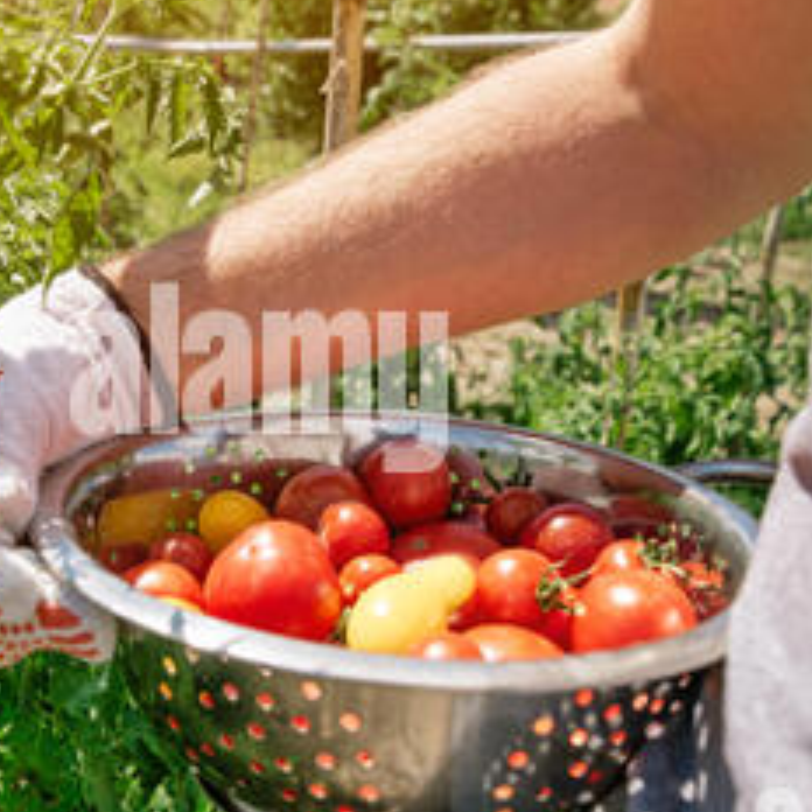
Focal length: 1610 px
Q: Let me know the depth of point <334, 778>. Report lengths in m.
A: Approximately 0.583 m
Q: Measure the red tomato near <274, 582> to the white knit glove near <5, 456>, straight line. Report lengths in m.
A: Approximately 0.124 m
Q: dist the yellow tomato near <411, 607> to the metal colander near <376, 708>? Report lengths in m.
A: Approximately 0.114 m
Q: How far is the yellow tomato near <411, 607> from where the picture was taken? Report lengths in m.
A: Approximately 0.664 m
Q: In this picture, how far from the camera is the red tomato near <274, 582>? Report lengths in m.
A: Approximately 0.676 m
Q: distance camera the metal colander
Report lengths in m.
A: Approximately 0.554 m
Q: what is distance of the white knit glove to the camera
Report lengths in m.
A: Approximately 0.655 m
